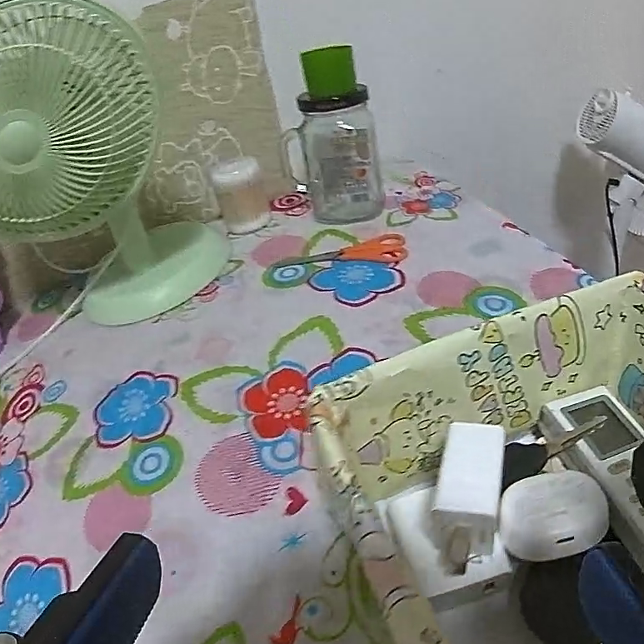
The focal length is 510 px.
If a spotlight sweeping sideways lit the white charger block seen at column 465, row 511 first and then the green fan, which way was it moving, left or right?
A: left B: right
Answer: A
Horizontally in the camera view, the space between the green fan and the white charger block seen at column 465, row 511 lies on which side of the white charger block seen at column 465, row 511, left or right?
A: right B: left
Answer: B
